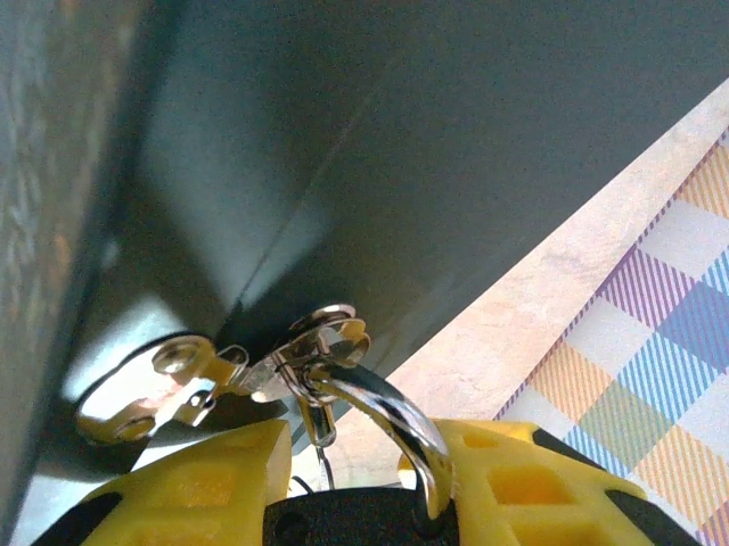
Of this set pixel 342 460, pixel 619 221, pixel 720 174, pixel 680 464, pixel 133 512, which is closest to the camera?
pixel 133 512

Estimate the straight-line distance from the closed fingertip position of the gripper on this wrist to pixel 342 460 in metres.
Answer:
0.394

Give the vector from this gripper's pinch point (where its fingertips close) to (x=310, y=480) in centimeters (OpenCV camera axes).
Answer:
(-4.7, 16.7, 34.3)

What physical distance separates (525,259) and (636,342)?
1.075ft

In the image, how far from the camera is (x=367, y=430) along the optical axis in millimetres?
449

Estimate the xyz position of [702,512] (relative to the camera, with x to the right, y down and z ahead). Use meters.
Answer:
(0.430, 0.298, 0.555)

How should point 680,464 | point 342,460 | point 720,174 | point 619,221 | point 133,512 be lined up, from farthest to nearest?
point 720,174
point 680,464
point 619,221
point 342,460
point 133,512

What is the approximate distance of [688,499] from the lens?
1.854 ft

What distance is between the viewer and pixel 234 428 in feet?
0.300

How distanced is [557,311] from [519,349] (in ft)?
0.228

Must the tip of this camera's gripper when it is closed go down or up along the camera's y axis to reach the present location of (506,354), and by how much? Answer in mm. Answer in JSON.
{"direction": "down", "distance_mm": 64}

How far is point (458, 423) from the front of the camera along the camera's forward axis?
86 millimetres

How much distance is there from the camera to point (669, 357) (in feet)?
2.002

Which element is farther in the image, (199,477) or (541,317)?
(541,317)

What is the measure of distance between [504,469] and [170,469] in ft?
0.171

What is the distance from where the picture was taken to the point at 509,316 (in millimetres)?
495

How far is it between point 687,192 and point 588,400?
336mm

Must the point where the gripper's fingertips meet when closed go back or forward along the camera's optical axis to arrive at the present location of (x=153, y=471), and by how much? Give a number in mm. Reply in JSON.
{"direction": "back", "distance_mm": 24}

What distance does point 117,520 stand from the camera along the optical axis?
0.057 metres

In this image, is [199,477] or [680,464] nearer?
[199,477]

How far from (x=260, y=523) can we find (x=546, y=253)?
455 millimetres

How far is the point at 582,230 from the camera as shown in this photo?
481 millimetres

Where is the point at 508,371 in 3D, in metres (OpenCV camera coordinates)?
(0.200, 0.129, 0.591)

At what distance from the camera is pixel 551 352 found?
2.327 feet

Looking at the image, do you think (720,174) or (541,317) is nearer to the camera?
(541,317)

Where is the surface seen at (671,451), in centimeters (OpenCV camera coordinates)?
(41.6, 23.5, 58.7)

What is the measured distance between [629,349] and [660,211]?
20.1cm
